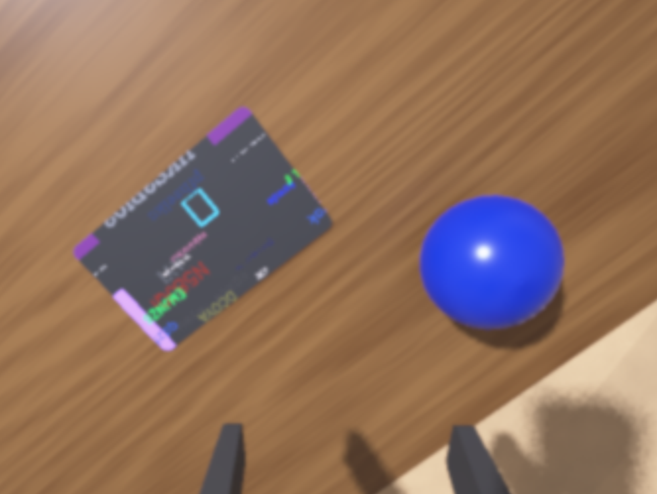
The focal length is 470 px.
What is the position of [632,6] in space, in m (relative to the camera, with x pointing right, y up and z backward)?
(0.102, 0.080, -0.177)

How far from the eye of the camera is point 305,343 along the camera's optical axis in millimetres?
190

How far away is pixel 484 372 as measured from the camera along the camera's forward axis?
0.661 ft

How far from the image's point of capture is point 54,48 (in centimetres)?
15.8

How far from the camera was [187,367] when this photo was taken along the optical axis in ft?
0.612

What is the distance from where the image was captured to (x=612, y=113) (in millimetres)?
184

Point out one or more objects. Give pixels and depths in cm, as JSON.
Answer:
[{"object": "ball", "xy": [492, 262], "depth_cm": 14.5}, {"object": "card", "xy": [205, 231], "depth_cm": 17.5}]

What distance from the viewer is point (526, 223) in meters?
0.148

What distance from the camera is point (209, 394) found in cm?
19.0

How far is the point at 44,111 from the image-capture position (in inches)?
6.36
